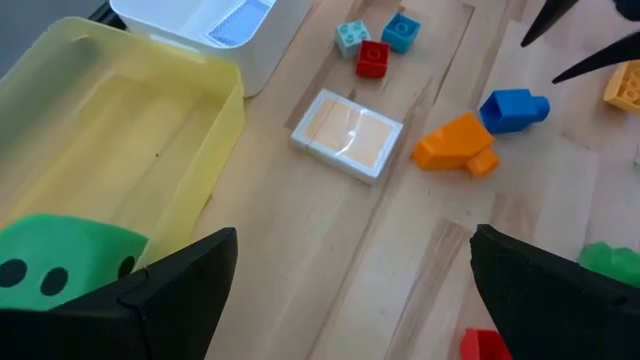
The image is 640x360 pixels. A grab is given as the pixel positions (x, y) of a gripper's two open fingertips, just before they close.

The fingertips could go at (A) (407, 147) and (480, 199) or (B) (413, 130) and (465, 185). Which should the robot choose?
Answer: B

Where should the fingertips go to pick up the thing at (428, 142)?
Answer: [[421, 133], [489, 188]]

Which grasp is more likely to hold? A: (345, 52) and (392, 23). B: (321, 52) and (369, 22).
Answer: B

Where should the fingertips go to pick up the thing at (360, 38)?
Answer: [[329, 46], [392, 61]]

